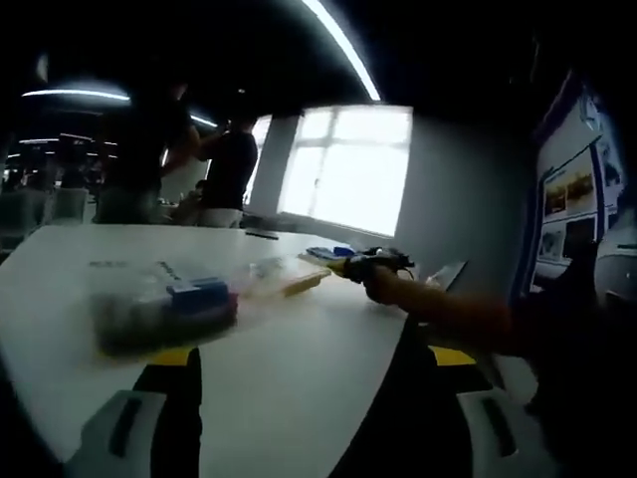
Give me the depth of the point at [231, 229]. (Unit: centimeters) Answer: Maybe 130.5 centimeters.
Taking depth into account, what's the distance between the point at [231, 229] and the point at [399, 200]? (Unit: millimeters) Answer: Best guess: 1924 millimeters.
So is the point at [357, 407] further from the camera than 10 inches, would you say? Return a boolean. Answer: false
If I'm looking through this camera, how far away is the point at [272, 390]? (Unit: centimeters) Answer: Looks like 17.9 centimeters.
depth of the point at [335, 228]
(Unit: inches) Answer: Depth: 110.8 inches.
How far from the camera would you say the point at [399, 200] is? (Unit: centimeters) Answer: That's 233.0 centimeters.
